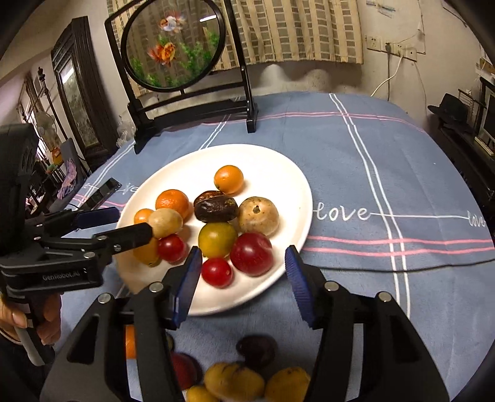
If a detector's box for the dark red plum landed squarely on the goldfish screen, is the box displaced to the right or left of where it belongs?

left

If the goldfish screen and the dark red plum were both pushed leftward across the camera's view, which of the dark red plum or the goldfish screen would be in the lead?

the goldfish screen

